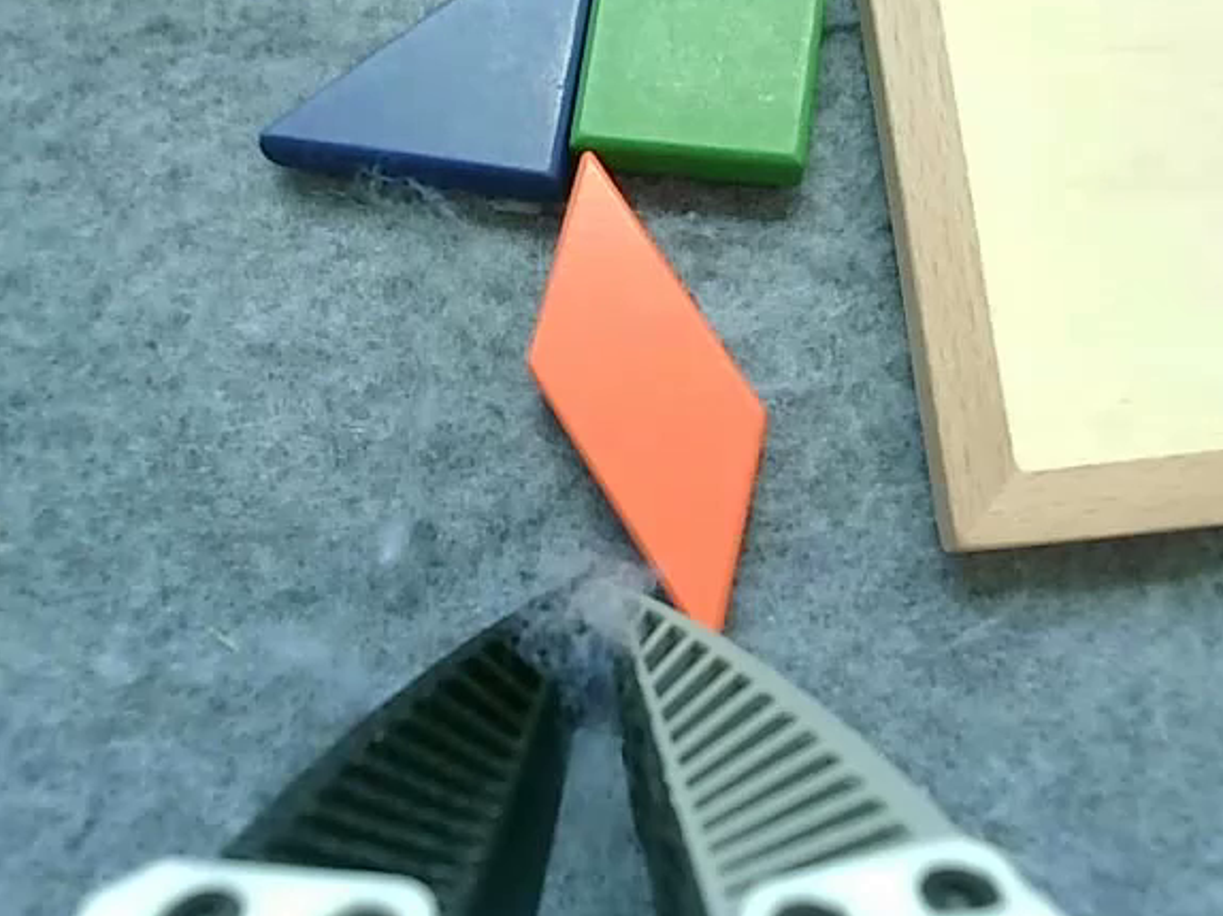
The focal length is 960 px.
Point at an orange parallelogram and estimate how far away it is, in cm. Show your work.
Position in the image: (650, 418)
Edge pixels: (572, 441), (724, 346)
Apparent size = sqrt((724 - 572)**2 + (441 - 346)**2) = 179 px
True size ~ 2.5 cm
Depth = focal length * true size / apparent size = 960 * 2.5 / 179 = 13.4 cm
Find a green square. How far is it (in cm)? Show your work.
Position in the image: (699, 56)
Edge pixels: (586, 46), (817, 69)
Apparent size = sqrt((817 - 586)**2 + (69 - 46)**2) = 232 px
True size ~ 3.4 cm
Depth = focal length * true size / apparent size = 960 * 3.4 / 232 = 14.1 cm
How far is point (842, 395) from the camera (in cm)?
14.0
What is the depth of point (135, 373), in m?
0.147
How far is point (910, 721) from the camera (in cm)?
13.2
